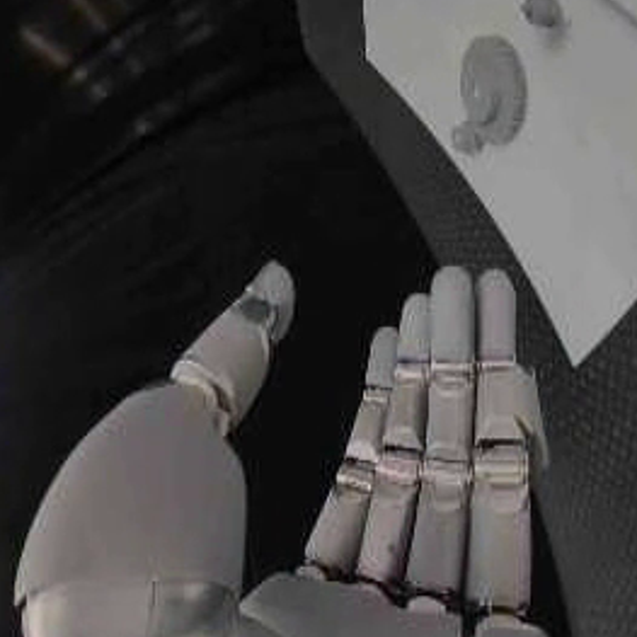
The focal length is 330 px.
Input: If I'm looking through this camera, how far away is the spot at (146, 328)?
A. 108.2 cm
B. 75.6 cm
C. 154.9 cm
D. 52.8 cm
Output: B
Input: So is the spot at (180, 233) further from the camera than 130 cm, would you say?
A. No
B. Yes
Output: A
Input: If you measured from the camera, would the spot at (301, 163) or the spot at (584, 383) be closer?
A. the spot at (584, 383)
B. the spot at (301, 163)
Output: A
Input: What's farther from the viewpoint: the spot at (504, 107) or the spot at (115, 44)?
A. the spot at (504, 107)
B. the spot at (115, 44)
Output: B
